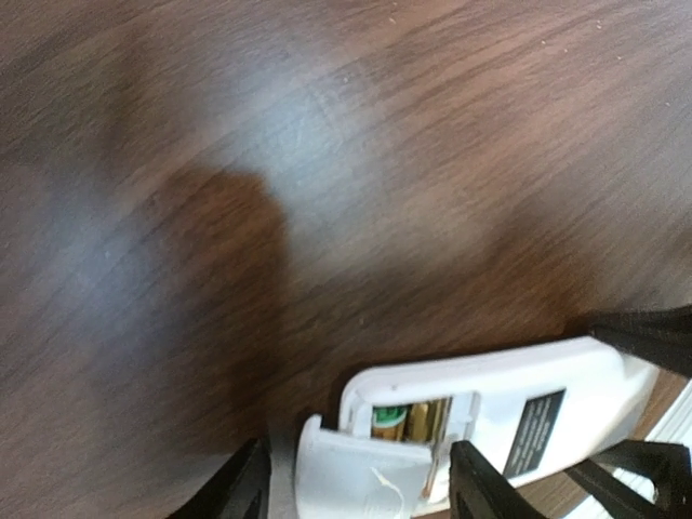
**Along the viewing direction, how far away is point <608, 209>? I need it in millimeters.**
~116 mm

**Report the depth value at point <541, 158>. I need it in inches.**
~4.1 in

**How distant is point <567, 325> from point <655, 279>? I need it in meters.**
~0.070 m

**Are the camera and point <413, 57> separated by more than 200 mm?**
No

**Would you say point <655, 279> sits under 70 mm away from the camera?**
No

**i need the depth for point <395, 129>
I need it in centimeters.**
~8.9 cm

